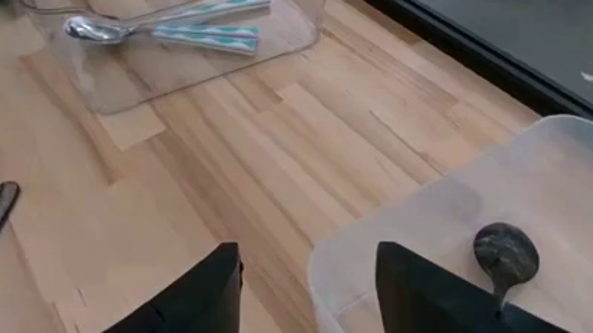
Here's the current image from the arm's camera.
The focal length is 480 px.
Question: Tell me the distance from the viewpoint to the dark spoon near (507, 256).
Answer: Its depth is about 306 mm.

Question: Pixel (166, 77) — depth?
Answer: Roughly 434 mm from the viewpoint.

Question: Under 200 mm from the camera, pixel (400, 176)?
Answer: No.

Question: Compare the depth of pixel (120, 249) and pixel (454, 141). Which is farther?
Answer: Pixel (454, 141) is farther.

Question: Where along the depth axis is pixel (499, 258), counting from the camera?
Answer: Roughly 306 mm.

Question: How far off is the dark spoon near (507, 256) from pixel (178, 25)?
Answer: My estimate is 350 mm.

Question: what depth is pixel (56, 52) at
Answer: It's roughly 455 mm from the lens.

